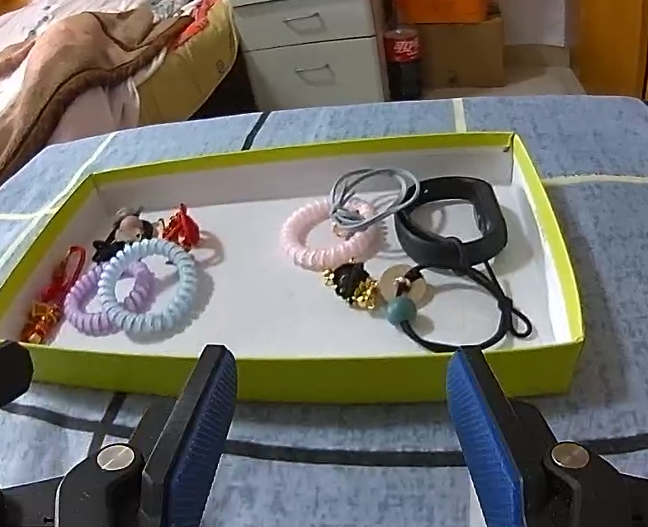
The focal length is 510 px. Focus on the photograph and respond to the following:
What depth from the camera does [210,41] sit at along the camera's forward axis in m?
1.192

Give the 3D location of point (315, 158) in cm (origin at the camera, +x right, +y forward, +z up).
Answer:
(-0.5, 28.9, 6.1)

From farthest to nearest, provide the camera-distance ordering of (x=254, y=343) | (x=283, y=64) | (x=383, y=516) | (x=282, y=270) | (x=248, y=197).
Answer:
(x=283, y=64), (x=248, y=197), (x=282, y=270), (x=254, y=343), (x=383, y=516)

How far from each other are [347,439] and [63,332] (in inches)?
6.53

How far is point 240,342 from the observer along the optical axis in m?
0.225

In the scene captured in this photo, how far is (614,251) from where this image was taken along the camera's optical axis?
22.1 centimetres

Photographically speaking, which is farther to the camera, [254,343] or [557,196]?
[557,196]

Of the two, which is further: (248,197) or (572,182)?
(248,197)

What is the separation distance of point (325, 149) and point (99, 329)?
159 millimetres

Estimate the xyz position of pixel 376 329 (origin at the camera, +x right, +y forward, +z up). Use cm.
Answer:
(2.2, 21.6, -2.9)

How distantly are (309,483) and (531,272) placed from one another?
0.137m

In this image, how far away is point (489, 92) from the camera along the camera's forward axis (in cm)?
147.4

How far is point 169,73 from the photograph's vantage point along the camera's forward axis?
1.059 m

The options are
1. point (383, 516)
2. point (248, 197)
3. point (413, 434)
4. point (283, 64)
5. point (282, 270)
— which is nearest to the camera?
point (383, 516)

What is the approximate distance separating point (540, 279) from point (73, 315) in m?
0.233

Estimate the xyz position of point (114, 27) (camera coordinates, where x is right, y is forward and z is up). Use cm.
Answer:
(-56.4, 116.5, 61.6)

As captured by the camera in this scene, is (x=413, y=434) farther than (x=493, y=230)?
No

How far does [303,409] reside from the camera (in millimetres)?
194

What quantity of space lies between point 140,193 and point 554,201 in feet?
0.835

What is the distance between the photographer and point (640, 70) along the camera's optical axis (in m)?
0.832

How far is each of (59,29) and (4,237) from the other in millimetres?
797

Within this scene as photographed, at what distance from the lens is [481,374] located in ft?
0.339

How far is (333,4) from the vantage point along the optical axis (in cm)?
118.7
